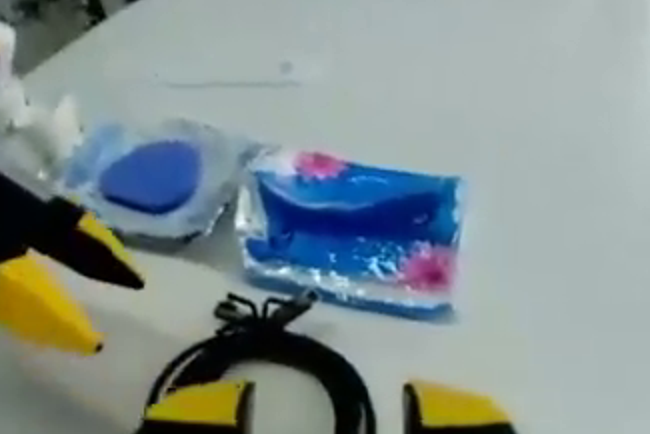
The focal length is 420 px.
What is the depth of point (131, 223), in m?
0.293
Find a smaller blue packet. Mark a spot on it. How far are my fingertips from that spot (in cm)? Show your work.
Where the fingertips would meet: pixel (358, 372), depth ~ 12.8 cm
Smaller blue packet: pixel (359, 235), depth ~ 25.0 cm
Forward = object depth - fingertip depth = 25.0 - 12.8 = 12.2 cm
Right of the fingertips ~ 1.0 cm
Down from the fingertips ~ -3.5 cm
Straight-line distance = sqrt(forward**2 + right**2 + down**2) = sqrt(12.2**2 + 1.0**2 + (-3.5)**2) = 12.7 cm
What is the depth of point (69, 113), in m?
0.338
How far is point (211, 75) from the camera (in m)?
0.486
